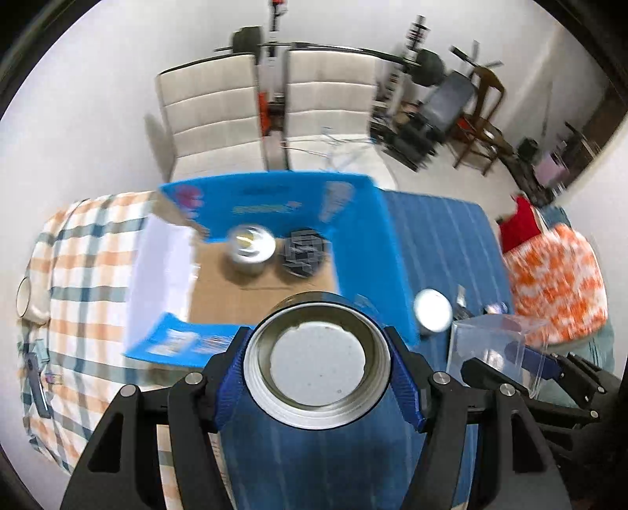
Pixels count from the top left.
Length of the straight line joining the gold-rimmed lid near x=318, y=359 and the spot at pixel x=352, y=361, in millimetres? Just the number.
15
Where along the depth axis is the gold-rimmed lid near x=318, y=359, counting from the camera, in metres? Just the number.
0.099
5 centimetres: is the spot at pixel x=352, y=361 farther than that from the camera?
Yes.
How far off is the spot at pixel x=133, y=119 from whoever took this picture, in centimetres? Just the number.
65.3
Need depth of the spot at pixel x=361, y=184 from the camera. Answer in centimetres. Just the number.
34.7
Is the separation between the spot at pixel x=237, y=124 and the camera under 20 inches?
No.
